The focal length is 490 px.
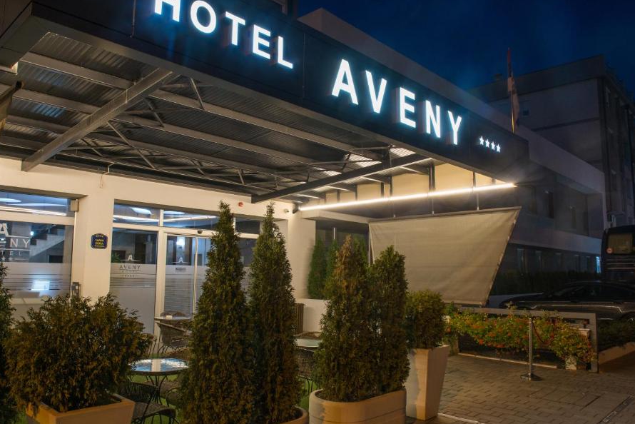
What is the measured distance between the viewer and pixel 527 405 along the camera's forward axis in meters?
6.66

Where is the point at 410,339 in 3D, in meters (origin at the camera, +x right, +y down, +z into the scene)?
(1.12, 1.54, 5.98)

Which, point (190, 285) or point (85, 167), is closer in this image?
point (85, 167)

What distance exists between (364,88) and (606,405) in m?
5.30

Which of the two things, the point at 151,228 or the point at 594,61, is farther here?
the point at 594,61

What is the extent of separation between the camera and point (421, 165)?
33.7ft

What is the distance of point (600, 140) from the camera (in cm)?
2956

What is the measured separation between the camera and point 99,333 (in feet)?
11.1

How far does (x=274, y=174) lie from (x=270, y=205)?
5501mm

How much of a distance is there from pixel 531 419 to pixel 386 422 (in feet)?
6.99

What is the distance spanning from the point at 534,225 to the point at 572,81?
19136 millimetres

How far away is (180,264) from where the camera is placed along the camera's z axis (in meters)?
11.5

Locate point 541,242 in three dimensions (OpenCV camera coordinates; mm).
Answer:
(7909, 1072, 17669)

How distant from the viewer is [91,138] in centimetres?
771

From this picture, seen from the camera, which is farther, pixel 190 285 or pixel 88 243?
pixel 190 285

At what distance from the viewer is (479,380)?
26.7 ft

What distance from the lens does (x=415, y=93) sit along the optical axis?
7.33 meters

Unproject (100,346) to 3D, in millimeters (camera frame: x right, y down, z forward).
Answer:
(-1506, 935, 3382)

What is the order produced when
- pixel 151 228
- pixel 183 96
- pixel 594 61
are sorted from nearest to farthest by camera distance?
1. pixel 183 96
2. pixel 151 228
3. pixel 594 61

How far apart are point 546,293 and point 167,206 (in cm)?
1167

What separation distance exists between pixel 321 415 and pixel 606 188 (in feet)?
92.5

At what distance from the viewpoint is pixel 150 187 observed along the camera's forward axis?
10437mm

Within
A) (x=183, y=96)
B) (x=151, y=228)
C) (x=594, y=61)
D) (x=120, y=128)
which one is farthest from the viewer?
(x=594, y=61)
